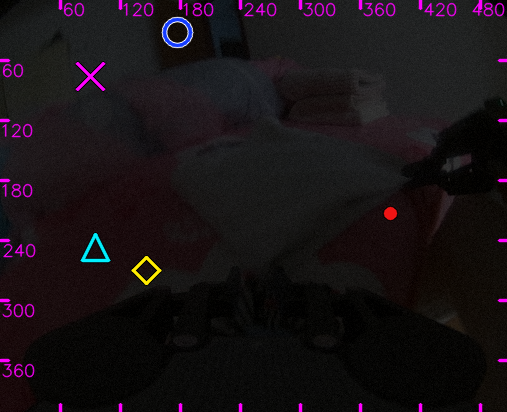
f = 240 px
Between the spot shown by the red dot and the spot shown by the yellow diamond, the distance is 0.26 m.
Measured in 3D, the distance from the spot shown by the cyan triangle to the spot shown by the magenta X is 2.46 m.
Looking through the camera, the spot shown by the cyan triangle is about 0.26 m away.
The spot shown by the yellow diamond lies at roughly 0.20 m from the camera.
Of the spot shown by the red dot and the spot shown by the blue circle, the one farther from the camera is the spot shown by the blue circle.
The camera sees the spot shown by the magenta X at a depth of 1.63 m.
